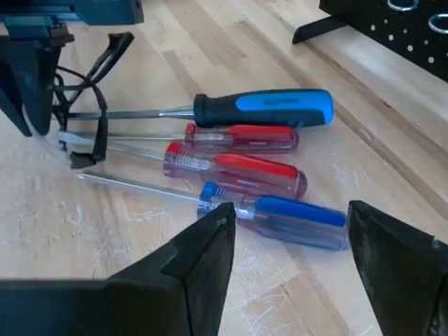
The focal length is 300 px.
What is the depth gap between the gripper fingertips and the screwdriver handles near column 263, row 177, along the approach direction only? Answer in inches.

4.2 inches

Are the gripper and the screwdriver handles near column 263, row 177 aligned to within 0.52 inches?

no

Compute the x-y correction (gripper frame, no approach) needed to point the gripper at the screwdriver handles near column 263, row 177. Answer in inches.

left by 0.4 inches, then down by 1.1 inches

